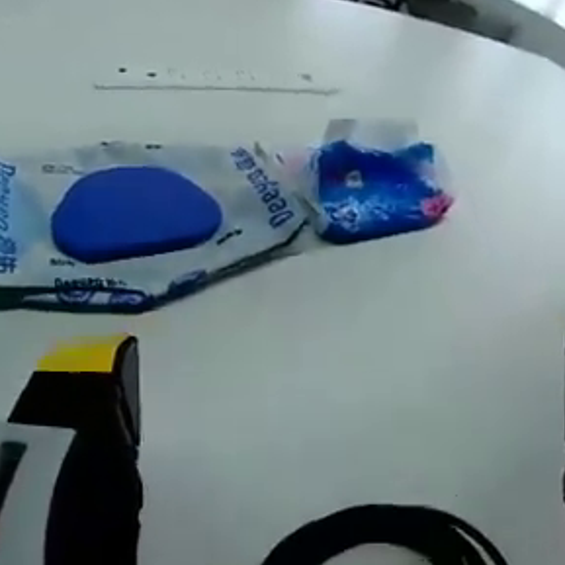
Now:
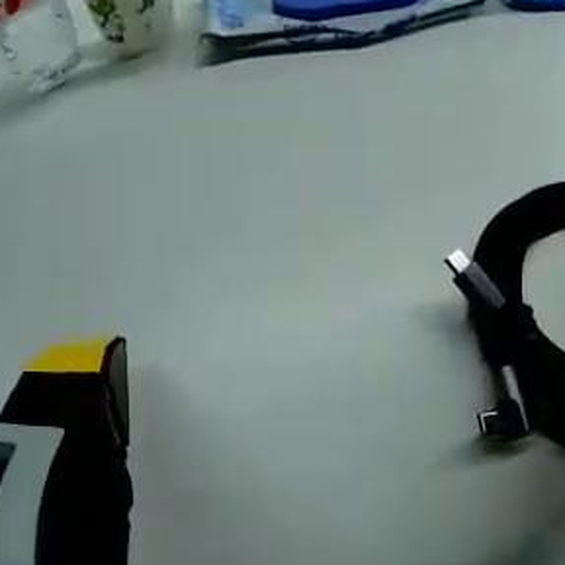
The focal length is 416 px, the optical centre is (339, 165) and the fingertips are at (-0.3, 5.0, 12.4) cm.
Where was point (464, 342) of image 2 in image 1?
out of view
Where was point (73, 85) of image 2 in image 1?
out of view
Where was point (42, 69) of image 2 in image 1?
out of view
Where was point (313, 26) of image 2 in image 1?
[88, 279]
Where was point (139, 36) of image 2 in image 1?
out of view
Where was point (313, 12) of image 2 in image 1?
[93, 253]
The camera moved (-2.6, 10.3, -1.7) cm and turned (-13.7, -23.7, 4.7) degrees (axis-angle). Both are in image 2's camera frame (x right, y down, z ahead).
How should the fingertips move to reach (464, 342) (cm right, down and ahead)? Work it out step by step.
In image 1: out of view, so can't triangulate
Depth ≈ 12.9 cm
Right of the camera ≈ 4.3 cm
Down from the camera ≈ 6.1 cm
From the fingertips = (right, down, depth) − fingertips = (4.3, 6.1, 12.9) − (-0.3, 5.0, 12.4) = (4.6, 1.1, 0.5) cm
Between the fingers? maybe
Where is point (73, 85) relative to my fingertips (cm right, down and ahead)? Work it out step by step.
In image 1: out of view, so can't triangulate
Depth ≈ 23.6 cm
Right of the camera ≈ -18.1 cm
Down from the camera ≈ -5.5 cm
From the fingertips = (right, down, depth) − fingertips = (-18.1, -5.5, 23.6) − (-0.3, 5.0, 12.4) = (-17.8, -10.5, 11.2) cm
Between the fingers? no
